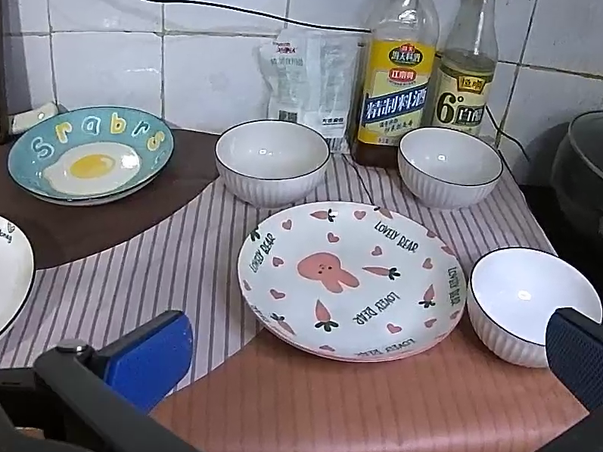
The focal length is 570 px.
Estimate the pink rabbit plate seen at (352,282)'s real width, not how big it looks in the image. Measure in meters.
about 0.184 meters

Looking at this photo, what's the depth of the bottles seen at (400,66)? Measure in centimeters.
about 59.2 centimeters

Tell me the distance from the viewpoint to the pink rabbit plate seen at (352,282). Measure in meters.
about 0.483 meters

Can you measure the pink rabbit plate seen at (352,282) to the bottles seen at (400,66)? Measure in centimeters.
about 24.0 centimeters

